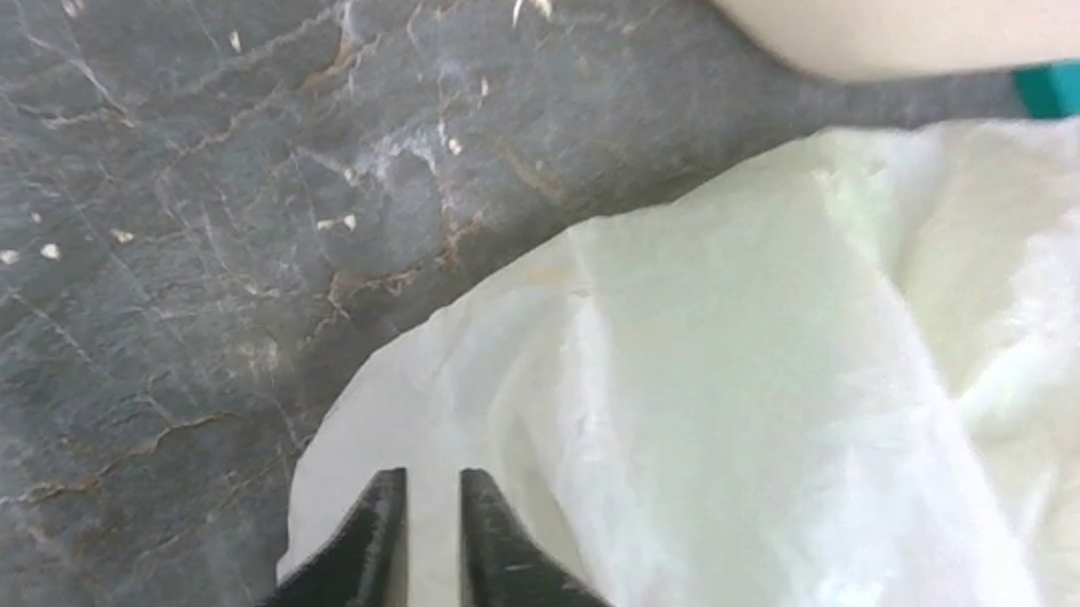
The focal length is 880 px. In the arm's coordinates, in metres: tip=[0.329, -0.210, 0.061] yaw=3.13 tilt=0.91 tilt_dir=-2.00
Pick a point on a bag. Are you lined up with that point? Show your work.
Bag: pixel (827, 400)
Where the gripper would land if lowered straight down: (352, 458)
Gap right in the image ~ 0.059 m
Gap up in the image ~ 0.016 m
Image right, in the arm's axes = (cos(yaw), sin(yaw)) = (cos(3.13), sin(3.13)) = (-1.000, 0.012)
Image up, in the arm's axes = (-sin(yaw), cos(yaw)) = (-0.012, -1.000)
Move = gap right * image right + gap up * image up = 0.059 * (-1.000, 0.012) + 0.016 * (-0.012, -1.000) = (-0.059, -0.015) m
Goal = tip + move = (0.329, -0.210) + (-0.059, -0.015) = (0.270, -0.225) m
Length of the move = sqrt((-0.059)**2 + (-0.015)**2) = 0.061 m
Lined up (within 0.02 m)? 0.061 >= 0.02, so no
